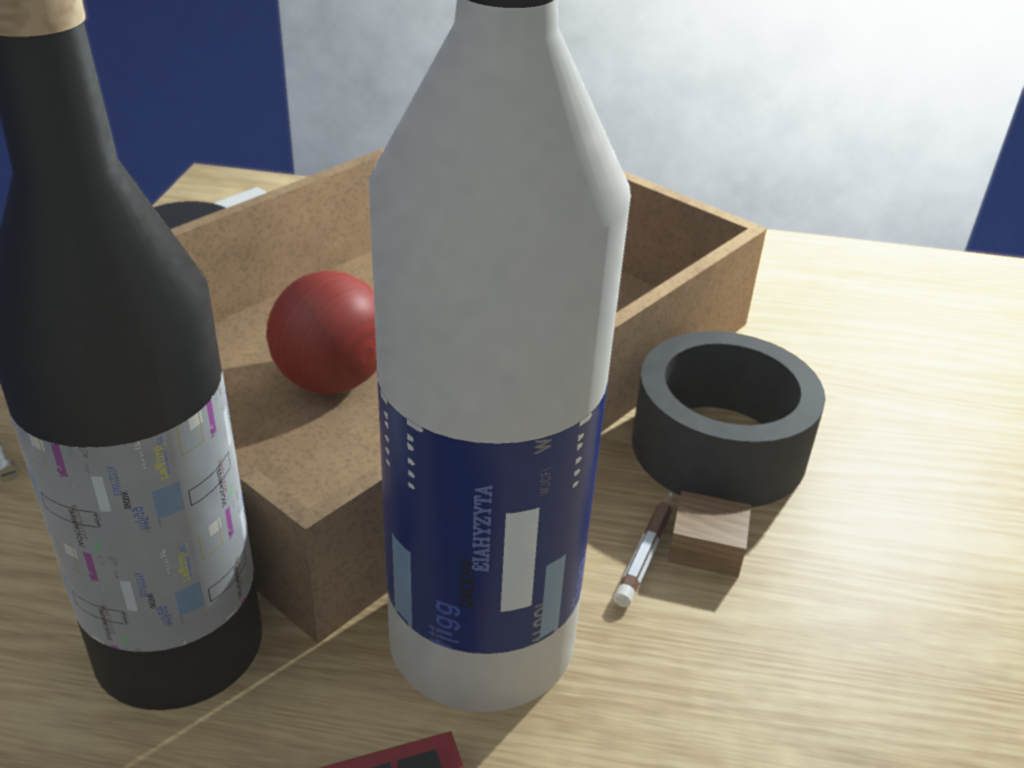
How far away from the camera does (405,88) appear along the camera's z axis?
3.526 ft

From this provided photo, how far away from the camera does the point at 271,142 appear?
263.2cm

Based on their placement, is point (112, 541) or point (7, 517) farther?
point (7, 517)

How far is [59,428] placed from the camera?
348mm

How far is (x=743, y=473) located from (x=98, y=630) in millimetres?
323

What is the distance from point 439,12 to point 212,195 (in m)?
0.34

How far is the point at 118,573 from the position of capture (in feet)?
1.28

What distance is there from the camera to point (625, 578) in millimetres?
504

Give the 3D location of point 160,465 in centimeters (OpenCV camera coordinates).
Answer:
(-12.6, 2.9, 36.7)

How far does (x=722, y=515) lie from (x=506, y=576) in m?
0.17

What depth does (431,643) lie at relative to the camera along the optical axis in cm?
43.0

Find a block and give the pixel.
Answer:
[710, 534]

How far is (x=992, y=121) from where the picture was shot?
996 millimetres

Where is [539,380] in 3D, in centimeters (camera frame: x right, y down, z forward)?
(0.9, -0.1, 34.3)

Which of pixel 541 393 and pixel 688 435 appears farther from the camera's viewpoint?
pixel 688 435

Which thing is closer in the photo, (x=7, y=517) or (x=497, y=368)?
(x=497, y=368)

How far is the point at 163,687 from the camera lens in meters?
0.43

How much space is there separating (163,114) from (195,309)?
2.62 meters
